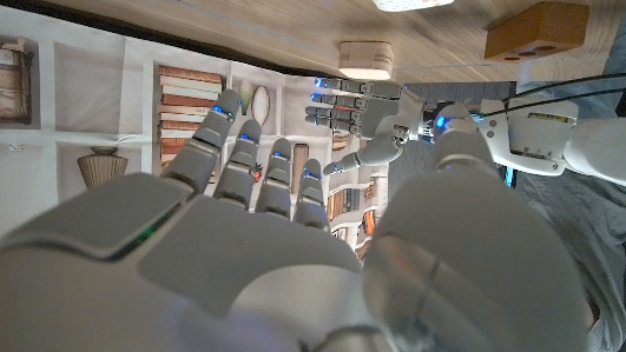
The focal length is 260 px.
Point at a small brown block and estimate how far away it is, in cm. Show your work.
Pixel: (545, 31)
Opposite edges: (530, 7), (542, 55)
Size in pixels = √((542 - 530)² + (55 - 7)²) = 49 px
Actual size ≈ 5.4 cm
Depth = focal length × actual size / size in pixels = 260 × 5.4 / 49 = 28.7 cm
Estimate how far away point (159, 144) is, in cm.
57.6
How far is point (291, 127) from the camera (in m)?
0.833
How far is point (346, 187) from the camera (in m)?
1.053
